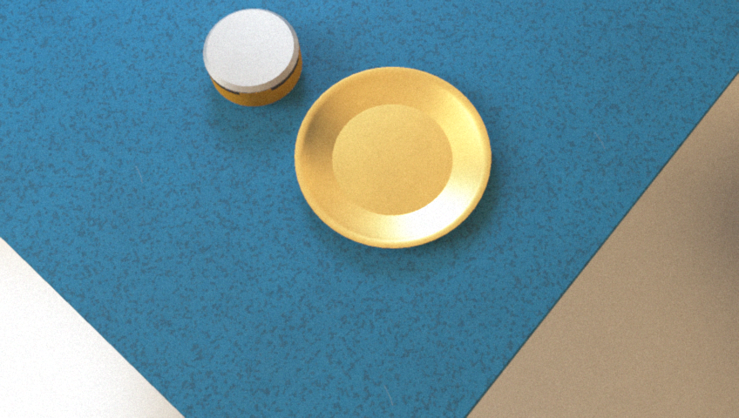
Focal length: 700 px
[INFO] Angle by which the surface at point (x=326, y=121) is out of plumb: 68°
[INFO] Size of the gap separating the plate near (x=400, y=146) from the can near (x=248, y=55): 2.8 cm
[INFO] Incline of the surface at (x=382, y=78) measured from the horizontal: 25°
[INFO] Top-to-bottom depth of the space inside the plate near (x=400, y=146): 1.1 cm
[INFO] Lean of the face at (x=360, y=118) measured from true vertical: 89°
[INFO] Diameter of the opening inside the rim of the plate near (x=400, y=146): 15.9 cm
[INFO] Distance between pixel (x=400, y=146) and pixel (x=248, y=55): 15.5 cm
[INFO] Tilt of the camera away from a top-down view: 19°
